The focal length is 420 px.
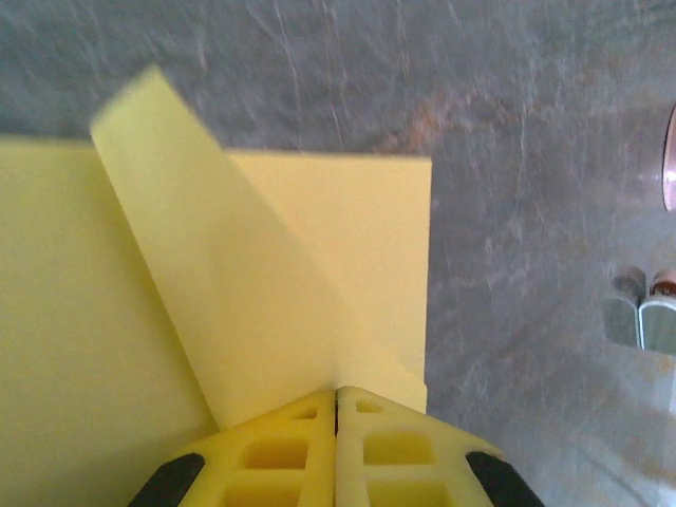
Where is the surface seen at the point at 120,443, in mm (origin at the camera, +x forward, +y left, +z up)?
(66, 34, -30)

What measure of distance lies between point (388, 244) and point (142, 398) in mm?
63

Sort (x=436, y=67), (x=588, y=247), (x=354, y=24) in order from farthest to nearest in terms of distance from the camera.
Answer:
(x=588, y=247)
(x=436, y=67)
(x=354, y=24)

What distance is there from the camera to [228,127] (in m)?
0.073

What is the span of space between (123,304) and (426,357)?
0.287 feet

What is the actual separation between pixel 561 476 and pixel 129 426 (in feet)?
0.805

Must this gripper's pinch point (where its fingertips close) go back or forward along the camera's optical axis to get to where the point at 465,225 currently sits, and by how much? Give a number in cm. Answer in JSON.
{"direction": "forward", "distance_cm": 3.8}

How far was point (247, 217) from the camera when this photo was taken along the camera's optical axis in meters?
0.074

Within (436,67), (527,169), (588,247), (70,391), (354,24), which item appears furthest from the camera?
(588,247)

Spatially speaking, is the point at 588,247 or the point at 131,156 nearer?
the point at 131,156

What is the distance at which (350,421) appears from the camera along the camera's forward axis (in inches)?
2.87

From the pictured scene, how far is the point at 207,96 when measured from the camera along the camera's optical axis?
0.070 m

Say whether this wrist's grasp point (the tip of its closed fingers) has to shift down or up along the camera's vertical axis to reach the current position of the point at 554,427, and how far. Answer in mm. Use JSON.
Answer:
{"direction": "down", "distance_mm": 54}

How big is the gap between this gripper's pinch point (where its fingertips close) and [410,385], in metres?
0.033

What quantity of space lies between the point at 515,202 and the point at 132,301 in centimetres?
13.6

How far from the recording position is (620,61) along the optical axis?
225mm

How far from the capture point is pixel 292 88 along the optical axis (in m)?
0.081

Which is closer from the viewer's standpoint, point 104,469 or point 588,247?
point 104,469

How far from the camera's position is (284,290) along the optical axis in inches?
3.20

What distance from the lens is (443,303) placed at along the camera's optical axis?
12.7 centimetres

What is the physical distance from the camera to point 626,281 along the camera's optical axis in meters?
0.288

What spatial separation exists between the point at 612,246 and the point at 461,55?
0.193m

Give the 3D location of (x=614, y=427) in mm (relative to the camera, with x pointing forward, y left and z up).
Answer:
(305, -209, -128)

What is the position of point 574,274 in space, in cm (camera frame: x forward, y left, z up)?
(20.7, -12.1, -1.0)

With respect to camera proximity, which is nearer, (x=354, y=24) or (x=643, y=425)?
(x=354, y=24)

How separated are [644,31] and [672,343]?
8.99 inches

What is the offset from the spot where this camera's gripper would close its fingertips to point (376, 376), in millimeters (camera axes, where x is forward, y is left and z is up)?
(13, -10, 3)
